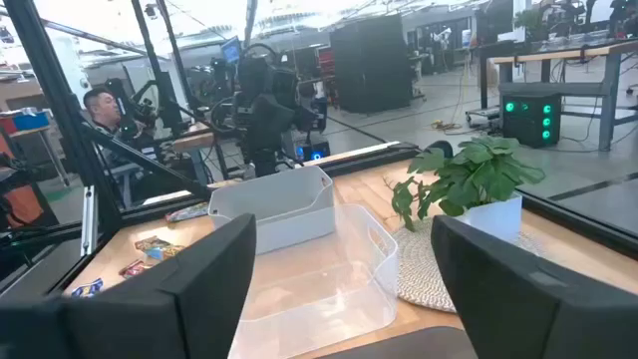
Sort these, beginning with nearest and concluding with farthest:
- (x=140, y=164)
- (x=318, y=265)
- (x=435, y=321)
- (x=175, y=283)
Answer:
(x=175, y=283) < (x=435, y=321) < (x=318, y=265) < (x=140, y=164)

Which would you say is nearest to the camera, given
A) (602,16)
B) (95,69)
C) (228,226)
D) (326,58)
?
(228,226)

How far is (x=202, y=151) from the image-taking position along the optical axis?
1.939 m

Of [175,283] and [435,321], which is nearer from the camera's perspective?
[175,283]

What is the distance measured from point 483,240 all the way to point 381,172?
2.250ft

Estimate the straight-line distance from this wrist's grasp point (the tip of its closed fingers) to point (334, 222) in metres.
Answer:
0.412

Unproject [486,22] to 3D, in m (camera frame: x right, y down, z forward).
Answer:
(1.935, -1.772, 3.637)

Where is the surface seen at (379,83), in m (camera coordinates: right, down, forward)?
(0.881, -1.342, 4.564)

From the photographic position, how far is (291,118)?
0.546m

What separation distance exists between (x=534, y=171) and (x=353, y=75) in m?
4.413

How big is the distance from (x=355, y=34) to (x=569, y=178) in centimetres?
305.8

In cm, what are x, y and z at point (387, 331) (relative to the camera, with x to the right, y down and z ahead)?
(6.9, 15.1, 31.6)

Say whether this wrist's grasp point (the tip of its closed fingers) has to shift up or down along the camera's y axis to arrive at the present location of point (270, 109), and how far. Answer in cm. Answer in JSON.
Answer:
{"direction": "up", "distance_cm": 13.7}

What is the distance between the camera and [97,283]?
479 millimetres

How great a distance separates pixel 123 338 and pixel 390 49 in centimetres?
485.4

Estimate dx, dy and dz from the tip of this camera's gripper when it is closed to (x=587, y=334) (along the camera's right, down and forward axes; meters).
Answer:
(0.034, 0.007, -0.056)

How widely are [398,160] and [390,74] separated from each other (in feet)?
13.378

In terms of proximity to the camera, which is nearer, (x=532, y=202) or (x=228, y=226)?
(x=228, y=226)

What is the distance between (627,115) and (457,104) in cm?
196.6

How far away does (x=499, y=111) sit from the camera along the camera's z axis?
140.80 inches

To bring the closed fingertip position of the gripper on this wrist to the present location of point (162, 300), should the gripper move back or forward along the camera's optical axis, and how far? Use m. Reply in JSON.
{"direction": "back", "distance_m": 0.052}

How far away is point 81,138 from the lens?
0.649 meters

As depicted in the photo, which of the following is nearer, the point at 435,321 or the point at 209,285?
the point at 209,285

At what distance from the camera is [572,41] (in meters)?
2.926

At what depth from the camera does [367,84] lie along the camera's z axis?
4.558m

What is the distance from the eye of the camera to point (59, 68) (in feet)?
2.015

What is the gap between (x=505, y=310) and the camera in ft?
0.238
